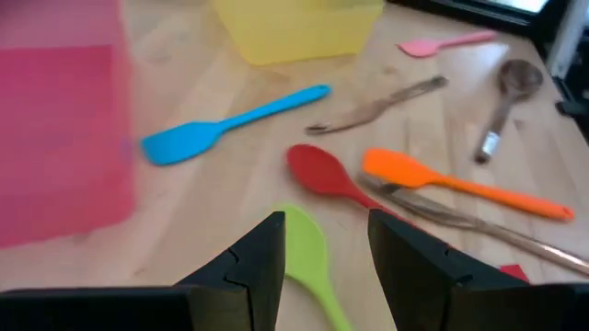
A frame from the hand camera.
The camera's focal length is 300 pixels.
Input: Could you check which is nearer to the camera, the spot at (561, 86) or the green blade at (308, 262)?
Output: The green blade at (308, 262) is in front.
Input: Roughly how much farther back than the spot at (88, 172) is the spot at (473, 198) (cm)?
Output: I'd say 4.4 centimetres.
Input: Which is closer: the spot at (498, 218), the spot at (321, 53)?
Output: The nearer one is the spot at (498, 218).
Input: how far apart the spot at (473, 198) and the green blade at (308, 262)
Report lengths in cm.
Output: Around 17.7 centimetres.
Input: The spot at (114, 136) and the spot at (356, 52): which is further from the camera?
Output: My answer is the spot at (356, 52).
